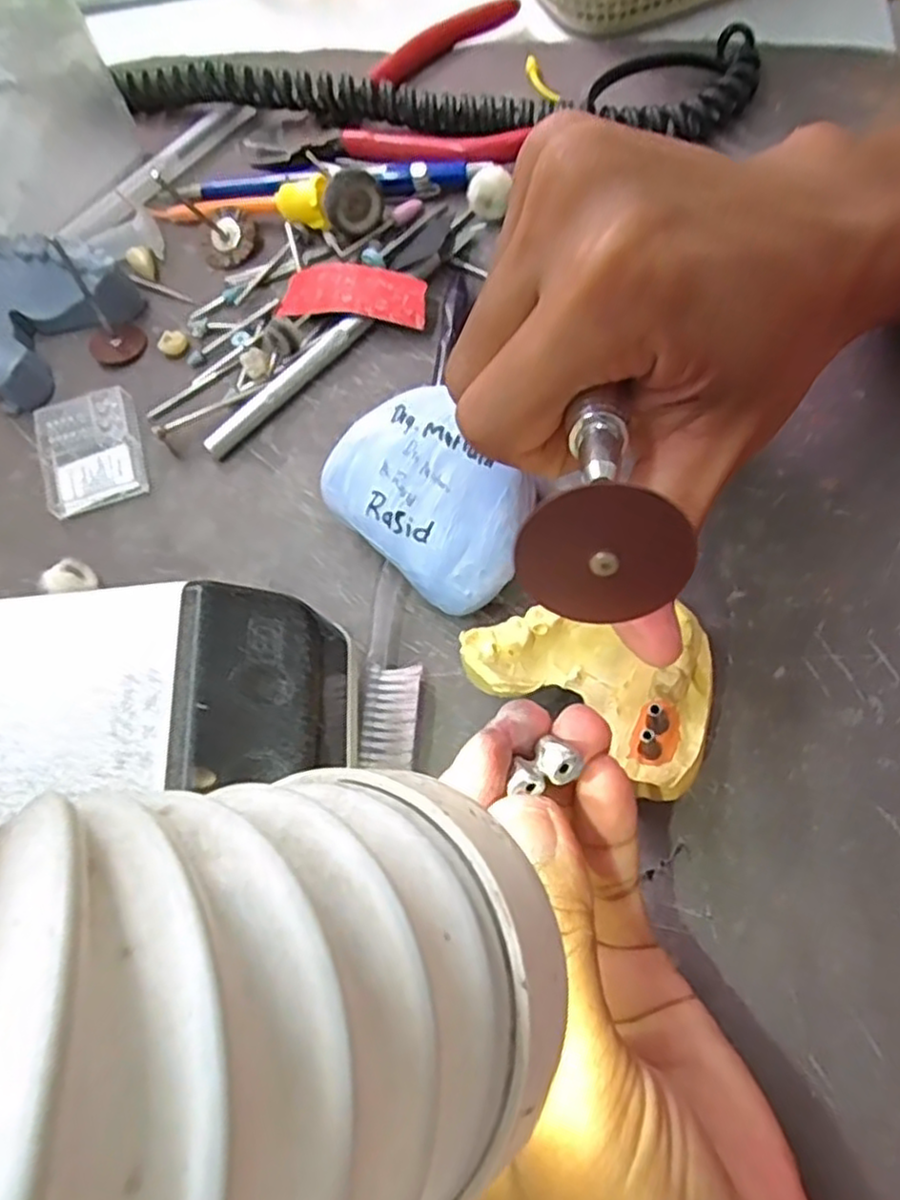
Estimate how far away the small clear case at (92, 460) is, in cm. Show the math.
Edge pixels: (78, 396), (106, 508)
True size ≈ 4.2 cm
Size in the image = sqrt((106 - 78)^2 + (508 - 396)^2) = 115 px
Focal length ≈ 720 px
Depth = focal length * true size / size in the image = 720 * 4.2 / 115 = 26.3 cm
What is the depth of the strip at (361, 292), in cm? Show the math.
Edge pixels: (287, 288), (426, 302)
True size ≈ 5.3 cm
Size in the image = sqrt((426 - 287)^2 + (302 - 288)^2) = 140 px
Depth = focal length * true size / size in the image = 720 * 5.3 / 140 = 27.3 cm
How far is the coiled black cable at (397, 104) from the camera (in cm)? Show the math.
Edge pixels: (130, 112), (761, 75)
True size ≈ 27.0 cm
Size in the image = sqrt((761 - 130)^2 + (112 - 75)^2) = 632 px
Depth = focal length * true size / size in the image = 720 * 27.0 / 632 = 30.8 cm
